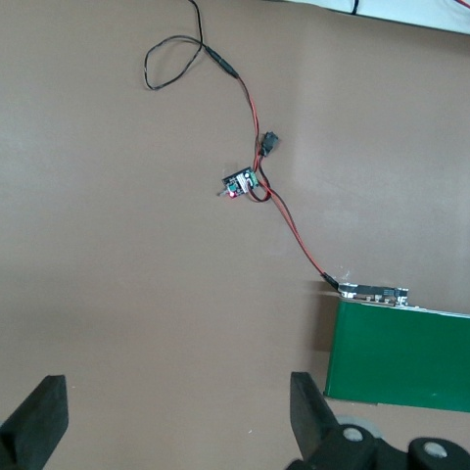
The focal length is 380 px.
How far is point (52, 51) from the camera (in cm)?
59.8
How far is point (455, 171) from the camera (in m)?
0.635
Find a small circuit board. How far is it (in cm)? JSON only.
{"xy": [244, 180], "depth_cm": 61.1}
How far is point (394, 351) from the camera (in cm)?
57.2
